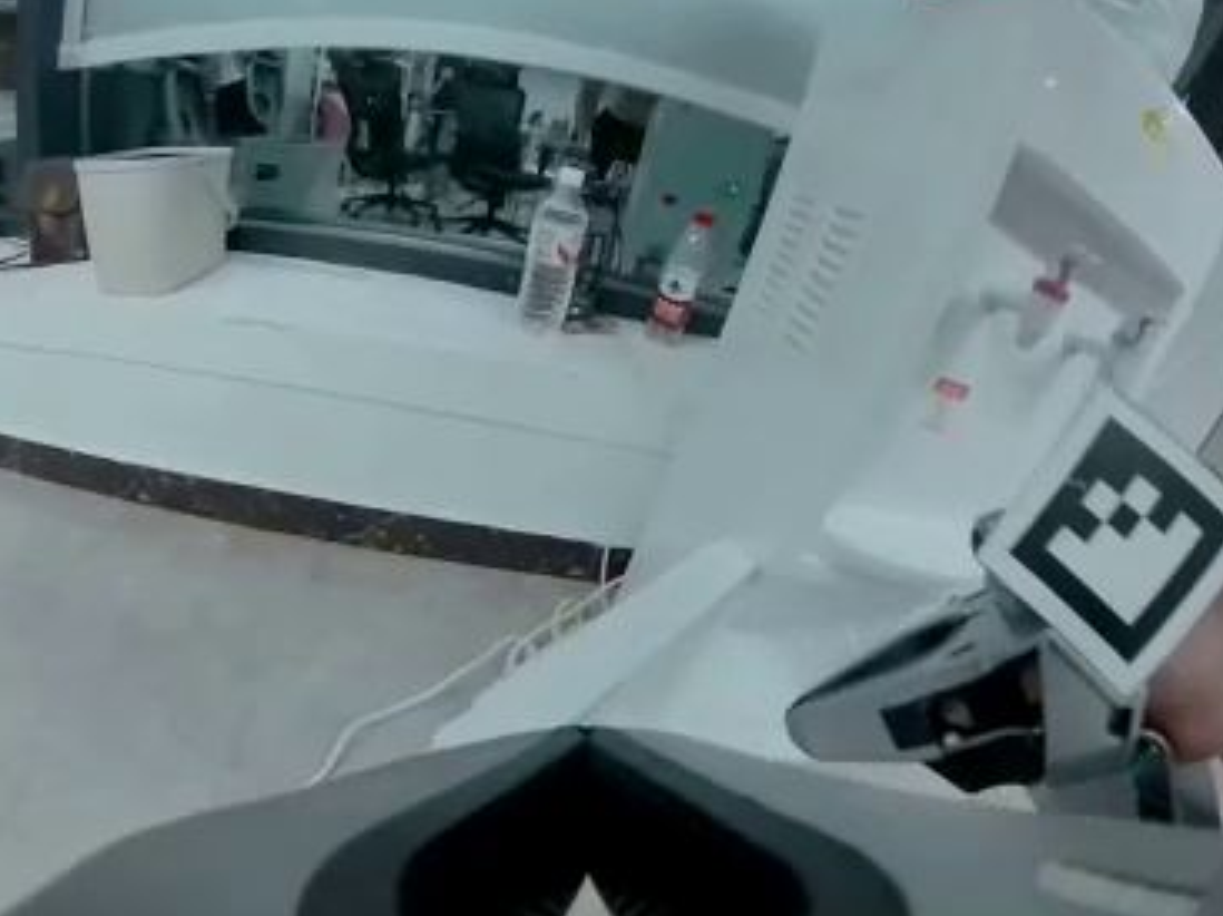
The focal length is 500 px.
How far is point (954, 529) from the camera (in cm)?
40.7
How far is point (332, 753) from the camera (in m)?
0.534
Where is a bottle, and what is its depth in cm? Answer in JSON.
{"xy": [563, 225], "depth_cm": 59.9}
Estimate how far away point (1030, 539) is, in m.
0.120
